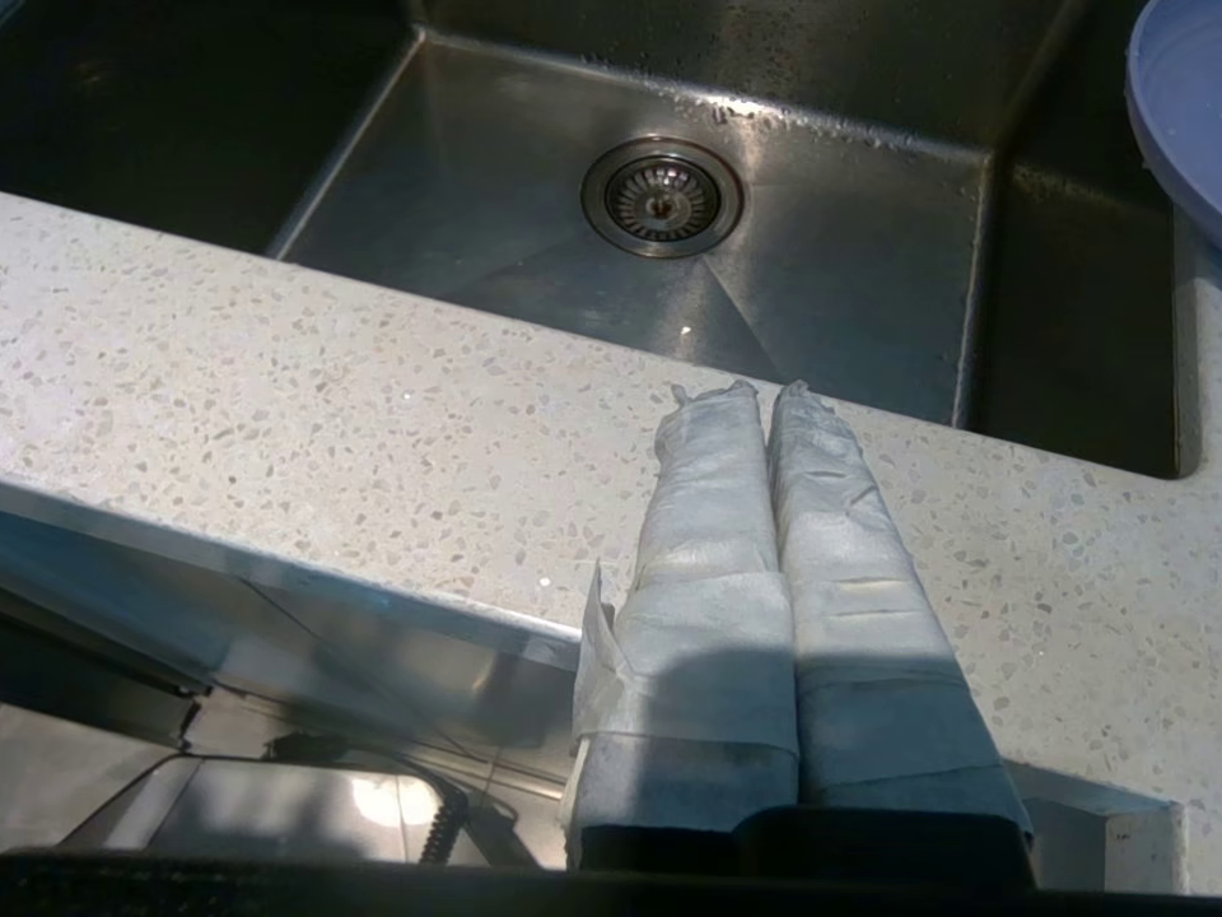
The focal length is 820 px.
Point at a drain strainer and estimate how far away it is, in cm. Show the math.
Position in the image: (657, 189)
Endpoints: (582, 197), (740, 197)
Apparent size = 740 - 582 = 158 px
Real size ≈ 11.8 cm
Distance = focal length · real size / apparent size = 820 · 11.8 / 158 = 61.2 cm
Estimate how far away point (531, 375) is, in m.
0.264
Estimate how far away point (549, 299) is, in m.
0.565
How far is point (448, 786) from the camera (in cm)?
77.4
